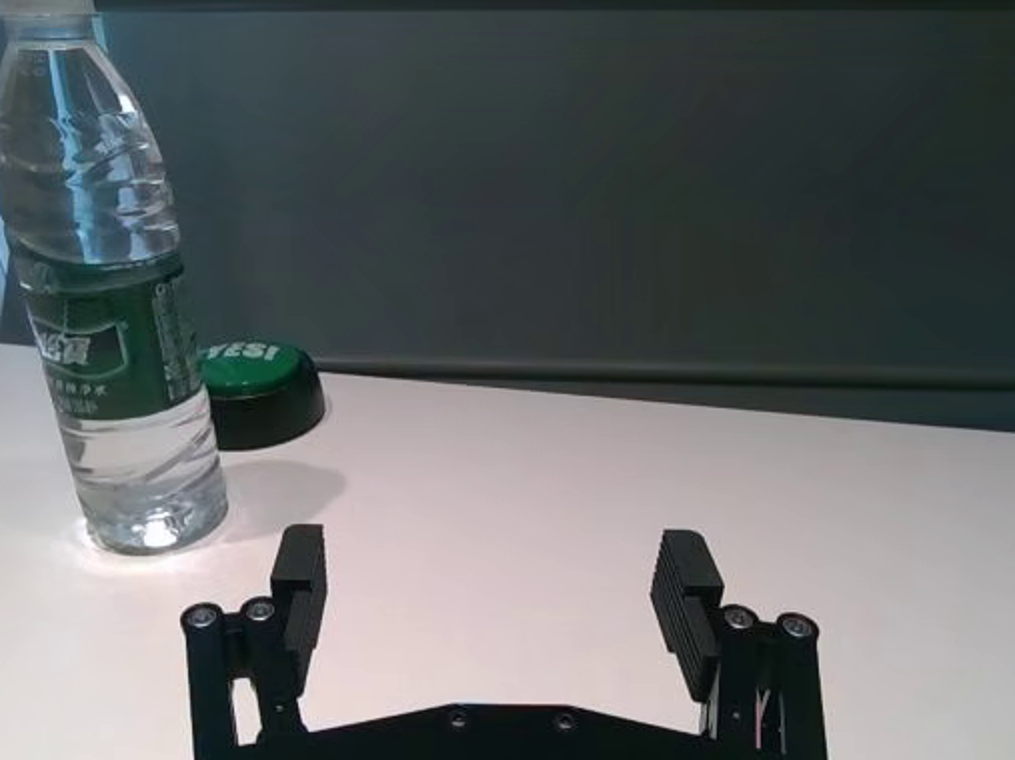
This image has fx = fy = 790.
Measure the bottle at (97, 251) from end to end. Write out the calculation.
Physical span ≈ 20.1 cm
Edges: (42, 17), (167, 548)
Span in the image = √((167 − 42)² + (548 − 17)²) = 546 px
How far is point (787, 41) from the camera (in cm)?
83.3
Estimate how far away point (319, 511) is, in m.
0.370
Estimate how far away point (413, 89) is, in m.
0.888
